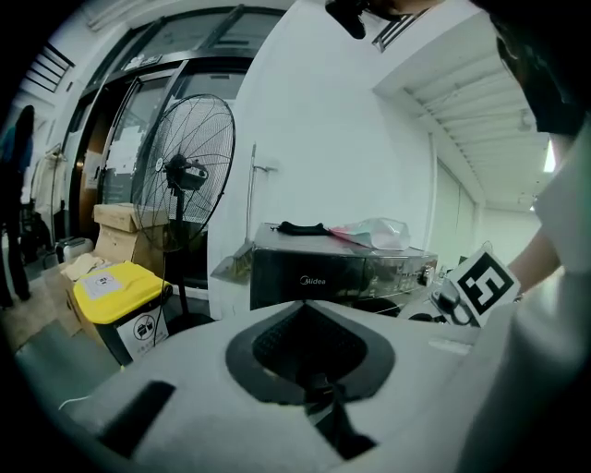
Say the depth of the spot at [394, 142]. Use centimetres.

Approximately 109.6 centimetres.

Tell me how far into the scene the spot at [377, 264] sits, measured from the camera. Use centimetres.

Approximately 25.8 centimetres.

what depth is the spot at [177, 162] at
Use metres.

Approximately 0.487 metres.

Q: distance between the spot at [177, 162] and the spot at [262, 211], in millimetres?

Approximately 564 millimetres.

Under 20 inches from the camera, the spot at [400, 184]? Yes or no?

No.

